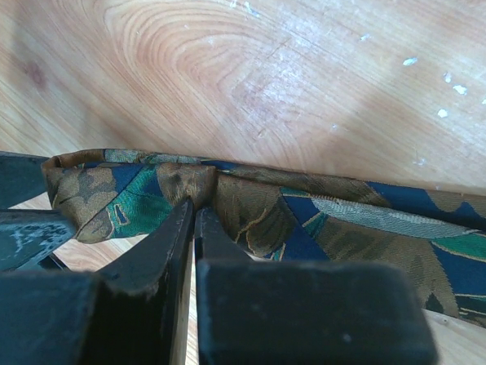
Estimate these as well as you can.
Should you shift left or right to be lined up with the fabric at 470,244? right
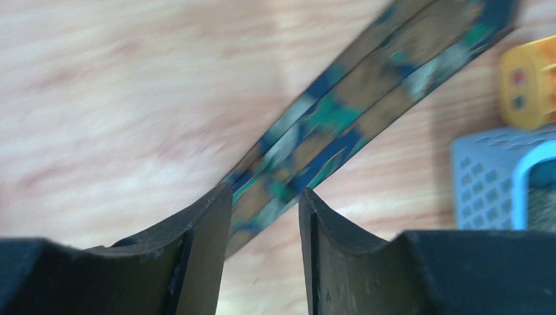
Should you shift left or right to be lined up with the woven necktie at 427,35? right
